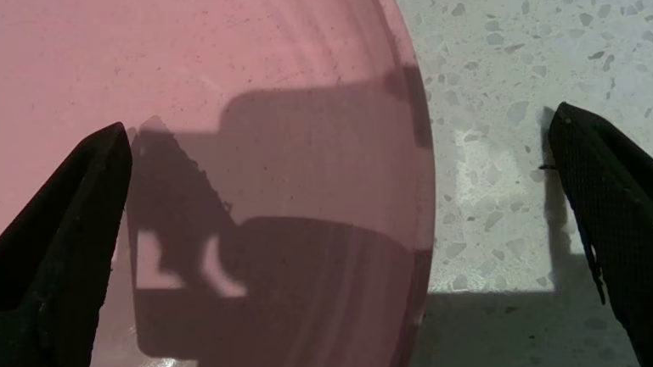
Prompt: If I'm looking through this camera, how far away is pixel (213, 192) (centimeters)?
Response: Roughly 12.9 centimeters from the viewpoint.

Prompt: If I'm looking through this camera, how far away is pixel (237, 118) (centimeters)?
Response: About 13.1 centimeters from the camera.

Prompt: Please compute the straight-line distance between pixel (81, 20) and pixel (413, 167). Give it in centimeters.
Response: About 9.3 centimeters.

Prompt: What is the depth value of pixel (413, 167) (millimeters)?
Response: Its depth is about 116 millimeters.

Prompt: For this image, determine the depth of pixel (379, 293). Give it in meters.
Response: Depth: 0.116 meters.

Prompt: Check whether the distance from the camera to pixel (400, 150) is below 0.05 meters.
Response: No

